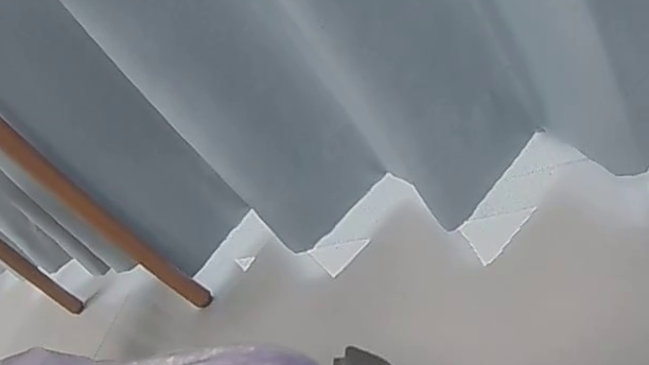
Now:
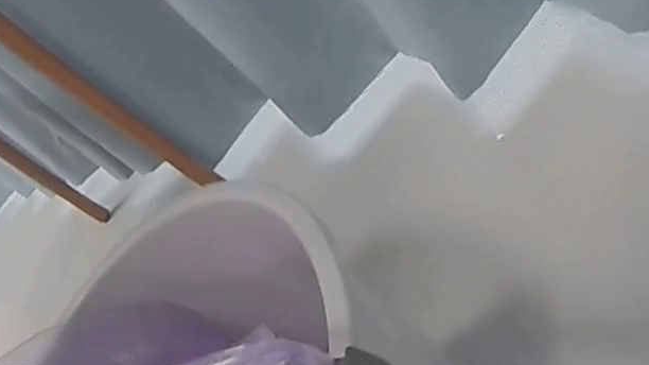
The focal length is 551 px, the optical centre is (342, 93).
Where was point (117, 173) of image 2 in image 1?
[92, 267]
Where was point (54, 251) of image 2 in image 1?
[23, 332]
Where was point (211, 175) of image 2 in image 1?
[189, 283]
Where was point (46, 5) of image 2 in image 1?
[35, 102]
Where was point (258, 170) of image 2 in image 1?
[238, 282]
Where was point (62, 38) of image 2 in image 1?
[48, 136]
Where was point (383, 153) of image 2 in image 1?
[365, 276]
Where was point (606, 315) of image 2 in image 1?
out of view
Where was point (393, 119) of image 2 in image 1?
[378, 241]
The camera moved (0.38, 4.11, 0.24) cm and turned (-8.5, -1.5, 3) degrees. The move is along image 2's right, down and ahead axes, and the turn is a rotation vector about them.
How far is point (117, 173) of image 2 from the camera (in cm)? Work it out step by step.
Match in image 1: (92, 267)
Lens distortion: too large to triangulate
Depth ≈ 87.3 cm
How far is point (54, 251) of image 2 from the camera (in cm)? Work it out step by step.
Match in image 1: (23, 332)
Lens distortion: too large to triangulate
Depth ≈ 100.1 cm
